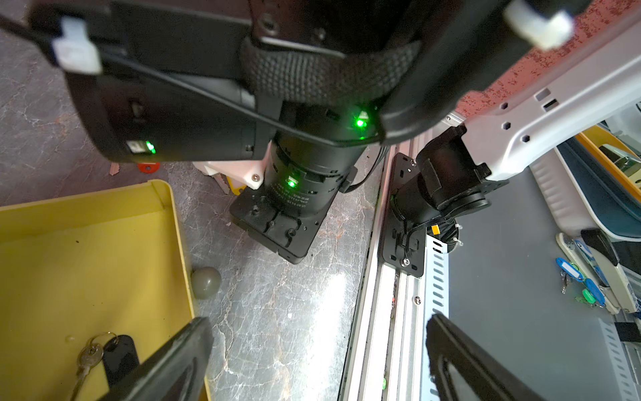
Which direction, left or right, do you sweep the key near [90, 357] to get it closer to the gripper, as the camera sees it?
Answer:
right
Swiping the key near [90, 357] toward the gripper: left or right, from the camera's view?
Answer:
right
